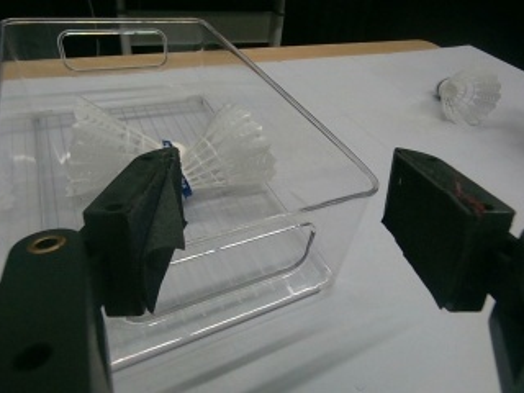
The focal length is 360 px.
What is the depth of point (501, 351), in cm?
6.8
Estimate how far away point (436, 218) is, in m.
0.084
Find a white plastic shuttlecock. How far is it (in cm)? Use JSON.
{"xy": [469, 90], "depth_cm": 41.1}
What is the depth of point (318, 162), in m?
0.207
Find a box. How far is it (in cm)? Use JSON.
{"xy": [269, 231], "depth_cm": 14.5}
